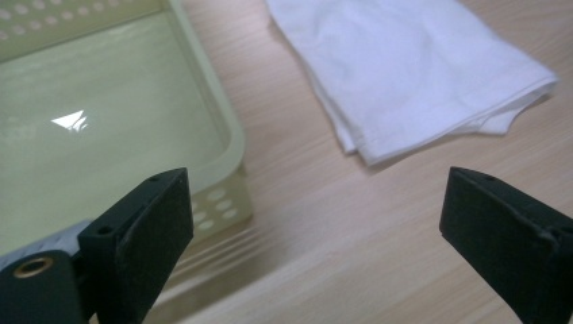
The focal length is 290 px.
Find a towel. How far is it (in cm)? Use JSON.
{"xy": [411, 66], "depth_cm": 24.2}
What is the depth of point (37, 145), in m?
0.236
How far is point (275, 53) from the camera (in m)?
0.275
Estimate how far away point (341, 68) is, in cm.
24.2
